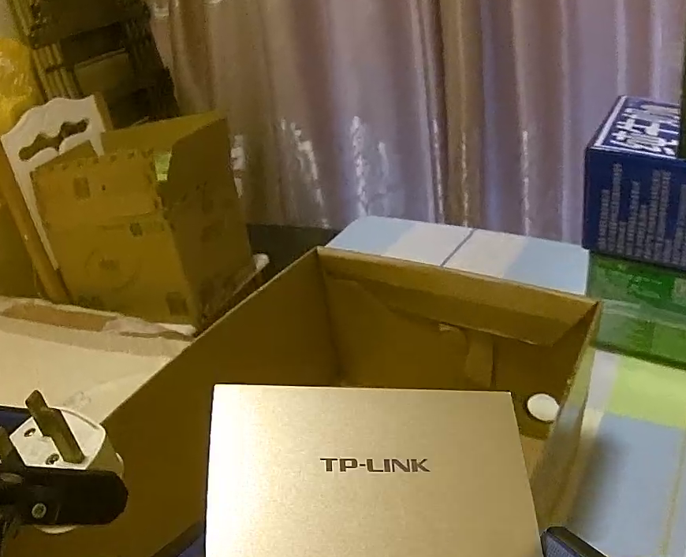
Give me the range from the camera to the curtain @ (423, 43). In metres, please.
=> 1.445
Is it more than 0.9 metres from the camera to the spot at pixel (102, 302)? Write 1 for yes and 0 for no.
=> 1
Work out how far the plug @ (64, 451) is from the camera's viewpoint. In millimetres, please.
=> 186
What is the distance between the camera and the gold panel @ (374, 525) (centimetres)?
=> 12.1
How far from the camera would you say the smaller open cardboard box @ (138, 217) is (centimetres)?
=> 114.3
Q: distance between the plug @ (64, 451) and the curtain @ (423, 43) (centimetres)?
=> 145.8
